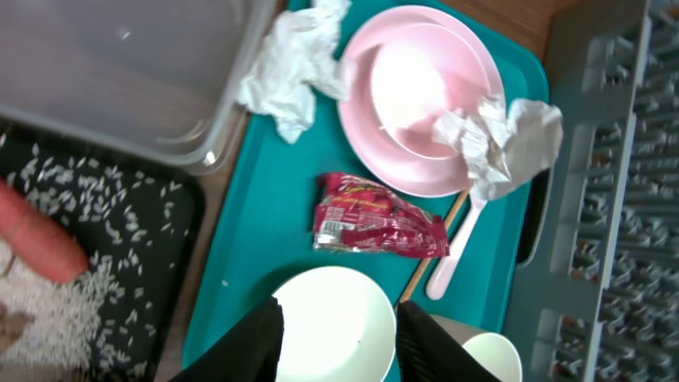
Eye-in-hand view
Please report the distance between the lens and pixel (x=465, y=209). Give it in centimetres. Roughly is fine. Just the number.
36
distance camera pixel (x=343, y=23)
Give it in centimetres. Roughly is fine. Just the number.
33
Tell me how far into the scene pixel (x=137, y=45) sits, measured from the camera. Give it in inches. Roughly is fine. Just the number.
11
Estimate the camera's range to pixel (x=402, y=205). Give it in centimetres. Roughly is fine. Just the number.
31
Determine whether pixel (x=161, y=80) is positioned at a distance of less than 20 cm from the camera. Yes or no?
no
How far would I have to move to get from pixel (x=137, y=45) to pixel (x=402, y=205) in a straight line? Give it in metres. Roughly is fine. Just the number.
0.26
